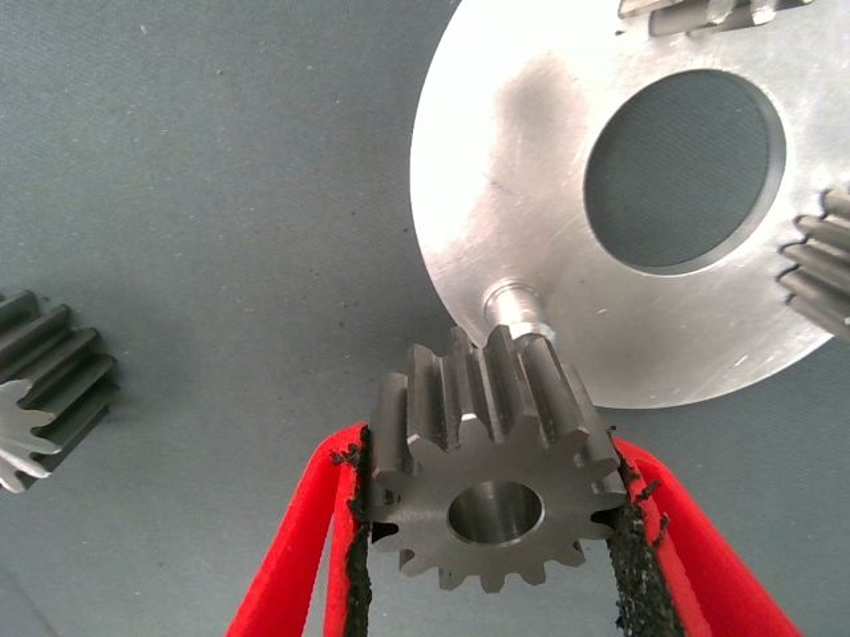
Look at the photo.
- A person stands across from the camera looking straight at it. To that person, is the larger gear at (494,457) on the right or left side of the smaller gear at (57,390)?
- Left
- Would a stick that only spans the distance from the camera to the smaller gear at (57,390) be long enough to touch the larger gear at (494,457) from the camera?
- Yes
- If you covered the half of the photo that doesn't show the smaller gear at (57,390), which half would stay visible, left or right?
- Left
